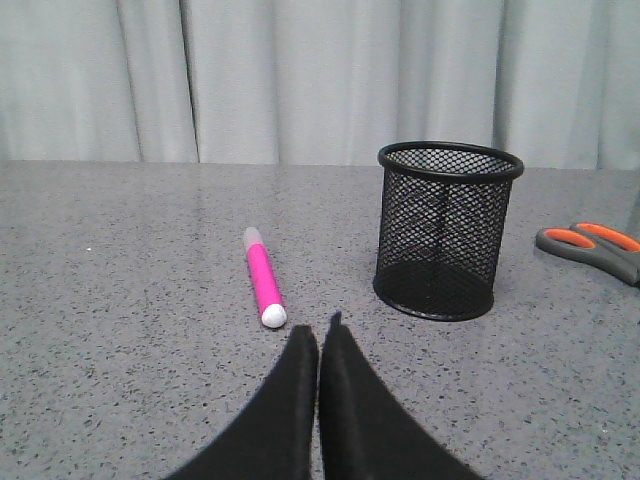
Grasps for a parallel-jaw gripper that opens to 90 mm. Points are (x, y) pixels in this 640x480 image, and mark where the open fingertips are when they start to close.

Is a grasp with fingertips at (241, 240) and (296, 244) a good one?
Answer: No

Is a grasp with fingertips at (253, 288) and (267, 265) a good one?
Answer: No

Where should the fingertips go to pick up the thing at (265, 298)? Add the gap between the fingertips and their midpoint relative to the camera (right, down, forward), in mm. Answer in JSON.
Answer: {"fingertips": [[234, 278], [286, 274]], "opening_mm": 37, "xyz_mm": [-43, 40, 352]}

